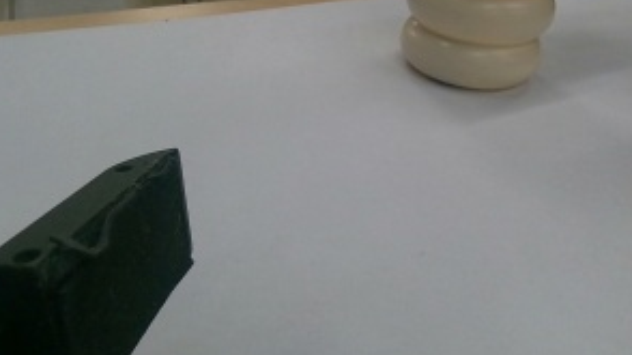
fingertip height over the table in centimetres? 8.0 cm.
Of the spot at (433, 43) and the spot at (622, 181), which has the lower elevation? The spot at (622, 181).
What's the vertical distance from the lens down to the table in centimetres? 14.5 cm.
